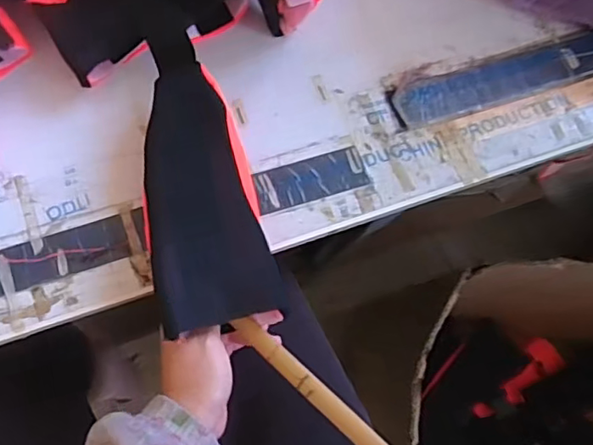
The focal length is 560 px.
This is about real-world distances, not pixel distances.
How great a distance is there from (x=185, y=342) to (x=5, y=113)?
0.268 metres

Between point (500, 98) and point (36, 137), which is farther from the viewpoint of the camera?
point (500, 98)

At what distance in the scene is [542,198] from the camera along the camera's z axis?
1230 millimetres

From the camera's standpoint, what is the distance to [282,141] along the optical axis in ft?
1.710

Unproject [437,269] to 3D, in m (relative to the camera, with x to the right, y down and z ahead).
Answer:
(0.303, 0.103, 1.331)

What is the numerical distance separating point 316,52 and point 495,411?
0.863 m

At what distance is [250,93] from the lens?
0.526 metres

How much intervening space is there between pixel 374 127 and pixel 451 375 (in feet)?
2.525

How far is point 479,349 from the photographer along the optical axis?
1147 mm

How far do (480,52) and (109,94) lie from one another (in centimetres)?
35.9

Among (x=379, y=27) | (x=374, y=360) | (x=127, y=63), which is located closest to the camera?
(x=127, y=63)

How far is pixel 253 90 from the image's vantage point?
0.528 meters

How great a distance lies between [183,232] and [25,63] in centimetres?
22.8

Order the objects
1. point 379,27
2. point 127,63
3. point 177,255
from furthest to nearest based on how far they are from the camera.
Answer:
point 379,27 > point 127,63 > point 177,255

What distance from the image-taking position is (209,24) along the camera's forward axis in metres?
0.512

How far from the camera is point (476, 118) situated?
0.559 m

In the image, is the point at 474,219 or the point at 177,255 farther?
the point at 474,219

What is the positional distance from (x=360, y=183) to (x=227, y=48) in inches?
6.94

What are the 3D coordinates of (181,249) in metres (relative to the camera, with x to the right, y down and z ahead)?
(-0.093, 0.021, 0.443)

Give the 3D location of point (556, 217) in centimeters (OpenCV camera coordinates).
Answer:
(51.4, -1.4, 124.6)

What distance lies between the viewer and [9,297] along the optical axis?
1.425 feet

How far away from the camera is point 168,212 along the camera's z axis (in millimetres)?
448

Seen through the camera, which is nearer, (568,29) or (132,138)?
(132,138)
